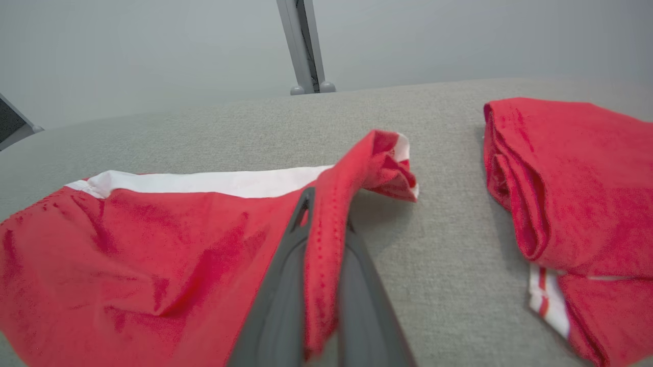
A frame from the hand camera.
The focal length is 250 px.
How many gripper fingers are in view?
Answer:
Two fingers
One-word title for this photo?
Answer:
Fabric
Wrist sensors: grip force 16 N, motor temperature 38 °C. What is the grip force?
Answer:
16 N
Tell me the distance from the viewpoint to the surface at <234, 94>. Reply in plain English.
Answer:
66.5 centimetres from the camera.
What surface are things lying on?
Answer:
They are lying on a flat grey surface with a speckled look.
Tell me: the surface at <359, 94> or the point @ <326, 239>, which is nearer the camera? Reply in plain English.
Answer:
Should be the point @ <326, 239>.
